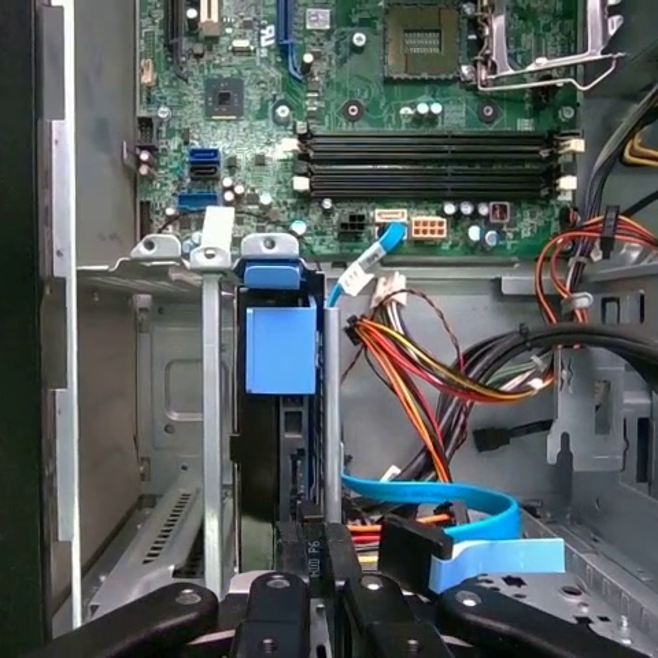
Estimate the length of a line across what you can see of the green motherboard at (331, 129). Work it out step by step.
Physical size ≈ 24.1 cm
Edges: (139, 129), (575, 129)
Size in pixels = 575 − 139 = 436 px
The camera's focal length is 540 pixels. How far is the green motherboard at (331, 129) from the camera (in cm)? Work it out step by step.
Depth = focal length × physical size / size in pixels = 540 × 24.1 / 436 = 29.8 cm
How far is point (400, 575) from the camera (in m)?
0.118
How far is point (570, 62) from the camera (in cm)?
27.9
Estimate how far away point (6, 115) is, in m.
0.148
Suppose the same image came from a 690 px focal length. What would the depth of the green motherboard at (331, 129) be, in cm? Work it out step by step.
Depth = focal length × physical size / size in pixels = 690 × 24.1 / 436 = 38.1 cm
